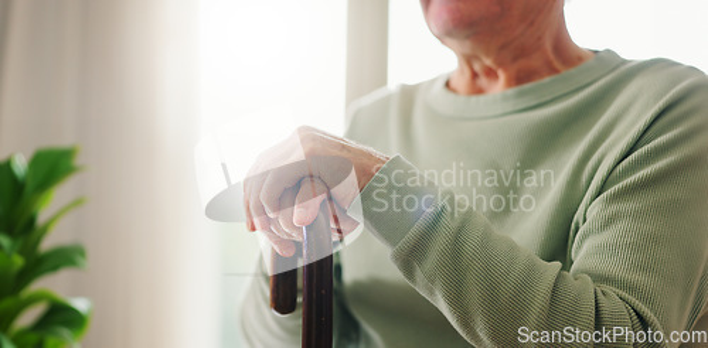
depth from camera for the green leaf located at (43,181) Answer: 85.7 cm
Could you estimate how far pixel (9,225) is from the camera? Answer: 83.7 cm
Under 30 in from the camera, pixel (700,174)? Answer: No
